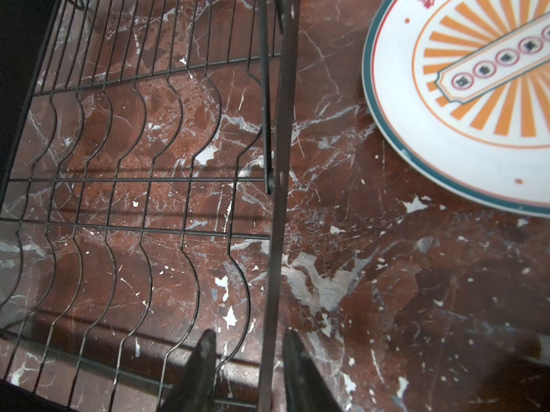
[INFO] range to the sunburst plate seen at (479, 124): 15.8 cm
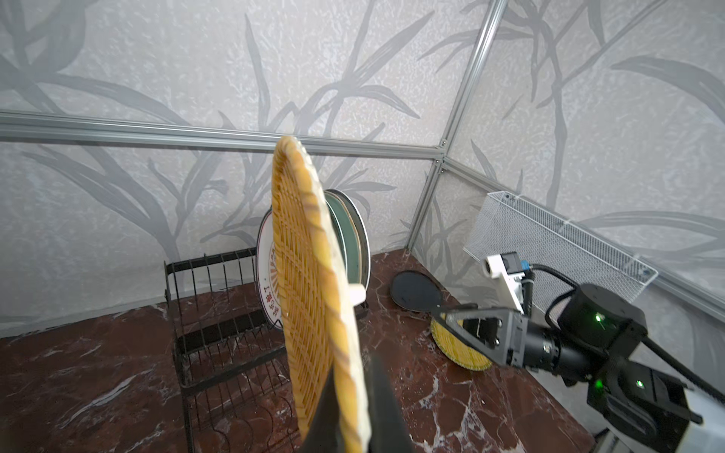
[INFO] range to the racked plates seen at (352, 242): 36.1 cm
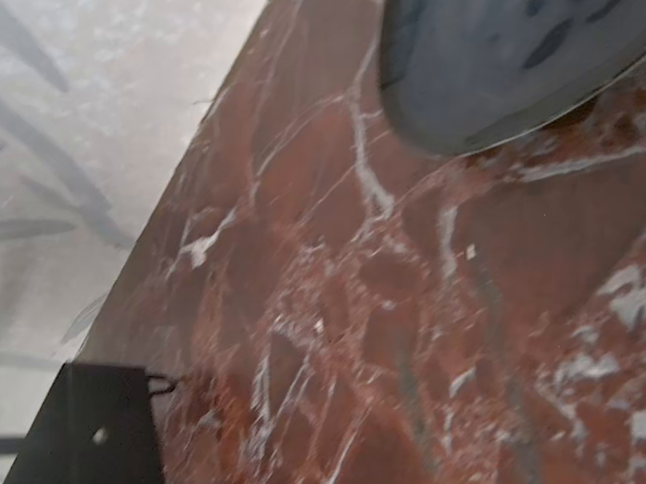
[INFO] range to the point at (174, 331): 43.2 cm
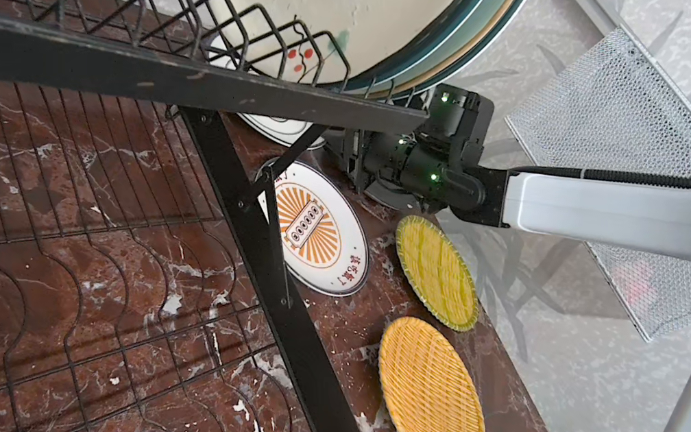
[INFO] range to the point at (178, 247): 42.0 cm
